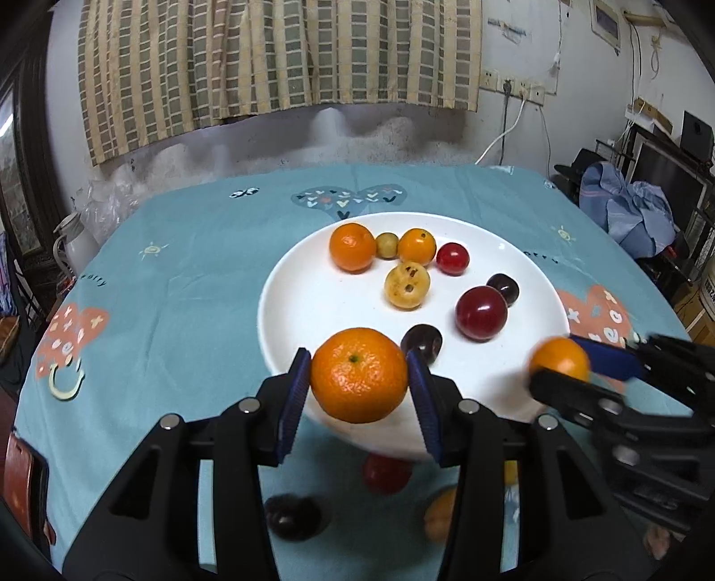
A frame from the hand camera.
The distance from the camera to the white plate at 285,313 is 21.5 centimeters.
The dimpled mandarin at 359,375 has a depth from the camera of 10.3 centimeters.
Taking depth into account, the dimpled mandarin at 359,375 and the spot at 132,335 are 25.0 centimeters apart.
The distance from the camera to the spot at 459,336 is 21.1 centimeters.
Between the spot at 127,349 and the spot at 433,55, the object deeper in the scene is the spot at 433,55.
From where the picture was taken, the spot at 502,155 is about 92.2 centimeters away.
From the viewpoint of this photo, the spot at 179,352 is 19.8 centimeters away.
